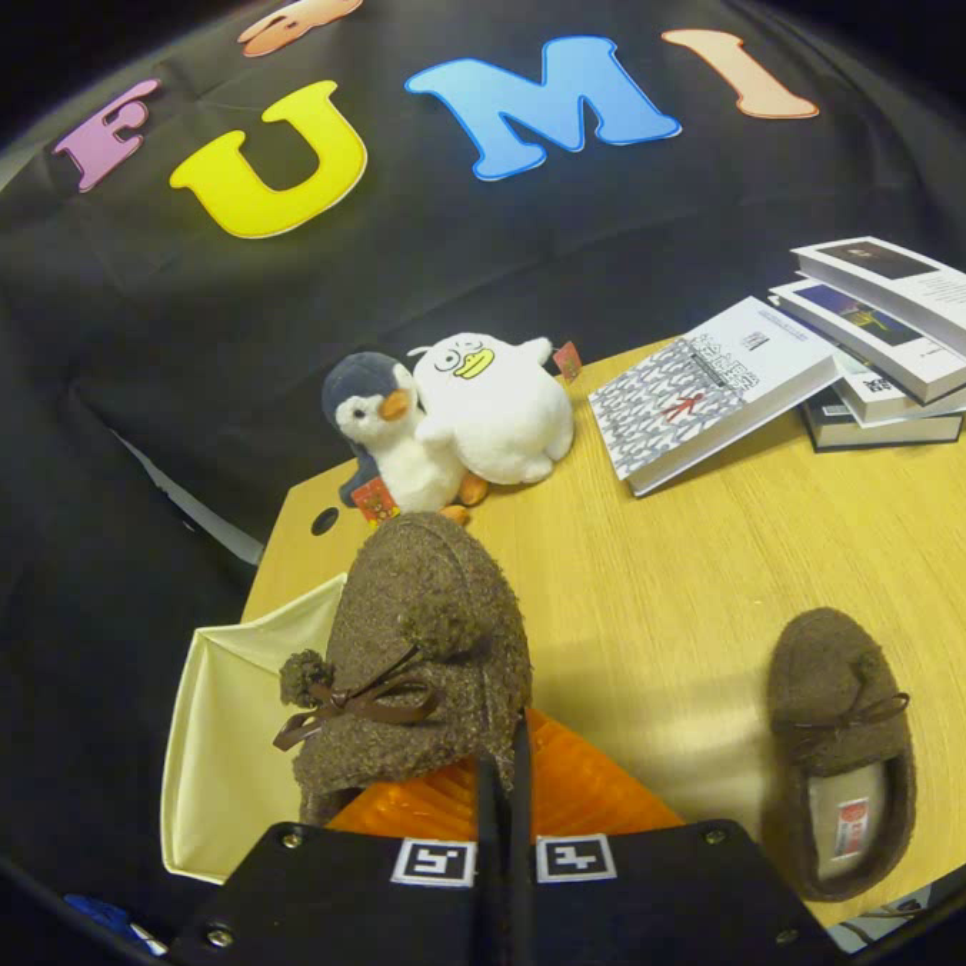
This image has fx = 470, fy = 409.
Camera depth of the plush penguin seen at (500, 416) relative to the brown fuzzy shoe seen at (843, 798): farther.
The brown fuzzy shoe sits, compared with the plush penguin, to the right in the photo.
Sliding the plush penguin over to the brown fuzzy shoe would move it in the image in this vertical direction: down.
